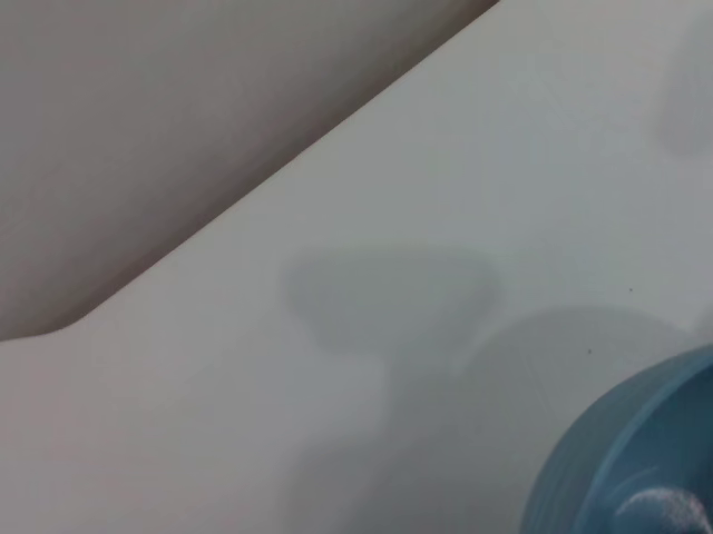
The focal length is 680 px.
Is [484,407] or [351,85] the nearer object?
[484,407]

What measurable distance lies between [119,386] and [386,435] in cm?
13.6

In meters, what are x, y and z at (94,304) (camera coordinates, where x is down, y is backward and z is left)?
(0.021, -0.412, 0.154)

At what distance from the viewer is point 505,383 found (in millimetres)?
312

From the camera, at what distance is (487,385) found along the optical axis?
31.3cm

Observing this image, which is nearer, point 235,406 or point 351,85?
point 235,406

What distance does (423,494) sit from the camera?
0.978 feet

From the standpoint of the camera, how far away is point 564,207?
34.3 centimetres

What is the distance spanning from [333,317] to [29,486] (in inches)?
6.53

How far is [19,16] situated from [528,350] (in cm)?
25.2

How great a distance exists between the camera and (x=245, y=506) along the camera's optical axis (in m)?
0.308

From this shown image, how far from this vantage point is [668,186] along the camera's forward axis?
33.9cm

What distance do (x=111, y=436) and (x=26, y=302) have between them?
9.9cm

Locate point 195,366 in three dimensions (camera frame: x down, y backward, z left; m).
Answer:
(0.048, -0.339, 0.077)

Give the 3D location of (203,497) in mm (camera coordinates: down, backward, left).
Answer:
(104, -312, 67)

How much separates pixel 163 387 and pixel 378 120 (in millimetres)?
185

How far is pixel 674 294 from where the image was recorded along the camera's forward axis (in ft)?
1.039

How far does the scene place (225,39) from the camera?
0.328 meters

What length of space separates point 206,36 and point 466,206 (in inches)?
5.98

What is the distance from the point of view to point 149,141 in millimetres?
346
